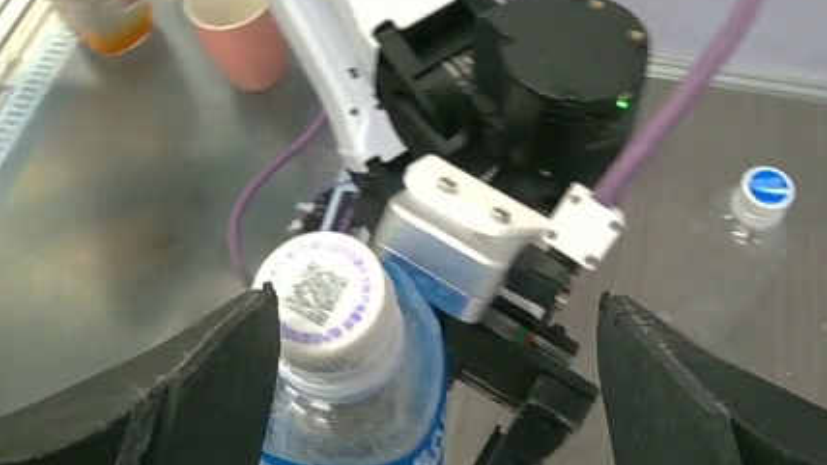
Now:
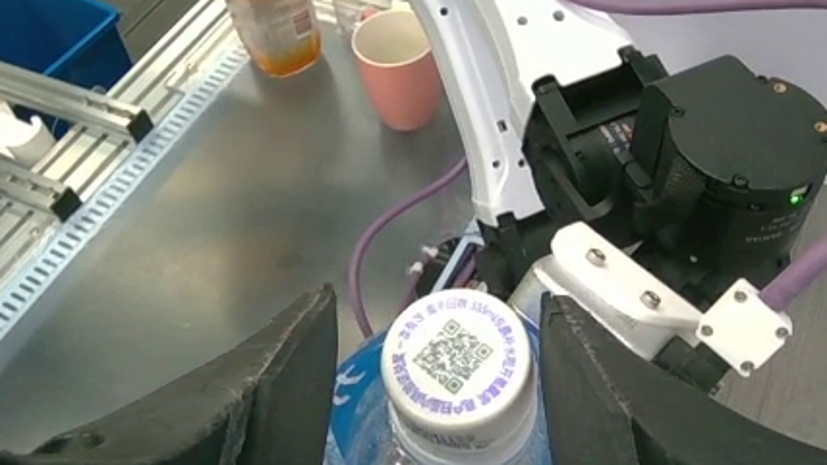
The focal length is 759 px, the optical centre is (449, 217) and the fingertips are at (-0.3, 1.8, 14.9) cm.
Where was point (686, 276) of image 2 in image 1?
[540, 190]
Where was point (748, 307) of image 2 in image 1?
[583, 207]
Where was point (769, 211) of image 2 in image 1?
[603, 118]
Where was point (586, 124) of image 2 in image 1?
[430, 62]
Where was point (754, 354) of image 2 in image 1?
[595, 248]
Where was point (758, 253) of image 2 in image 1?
[601, 158]
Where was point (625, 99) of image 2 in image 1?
[462, 33]
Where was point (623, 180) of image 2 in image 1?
[471, 110]
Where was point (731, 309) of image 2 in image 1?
[570, 212]
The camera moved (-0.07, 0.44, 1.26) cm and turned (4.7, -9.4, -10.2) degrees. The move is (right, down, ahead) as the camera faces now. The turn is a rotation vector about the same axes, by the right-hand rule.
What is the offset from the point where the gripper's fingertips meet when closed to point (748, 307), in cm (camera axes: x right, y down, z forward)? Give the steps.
In image 1: (583, 207)
Lens distortion: too large to triangulate
Depth by eye ≈ 20.0 cm
Right of the camera = (x - centre x) * depth / focal length = (748 - 449) * 20.0 / 759 = 7.9 cm
Down from the camera = (y - centre y) * depth / focal length = (307 - 217) * 20.0 / 759 = 2.4 cm
Offset = (right, down, depth) - fingertips = (7.9, 2.4, 20.0) - (-0.3, 1.8, 14.9) = (8.2, 0.6, 5.1) cm
Between the fingers? no
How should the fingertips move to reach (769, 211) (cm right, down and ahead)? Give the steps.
In image 1: (603, 118)
Lens distortion: small, but the point shifts too little to triangulate reliably
Depth by eye ≈ 25.1 cm
Right of the camera = (x - centre x) * depth / focal length = (769 - 449) * 25.1 / 759 = 10.6 cm
Down from the camera = (y - centre y) * depth / focal length = (211 - 217) * 25.1 / 759 = -0.2 cm
Offset = (right, down, depth) - fingertips = (10.6, -0.2, 25.1) - (-0.3, 1.8, 14.9) = (10.9, -2.0, 10.2) cm
Between the fingers? no
